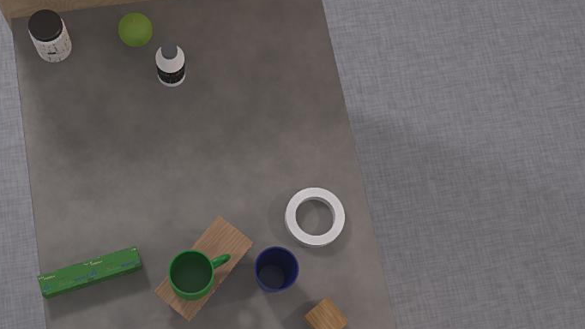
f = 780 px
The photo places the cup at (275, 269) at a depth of 145 cm.
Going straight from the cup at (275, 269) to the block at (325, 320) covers 13 cm.
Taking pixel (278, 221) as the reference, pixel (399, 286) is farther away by 65 cm.
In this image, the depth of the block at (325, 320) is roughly 140 cm.
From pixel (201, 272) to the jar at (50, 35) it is 52 cm.
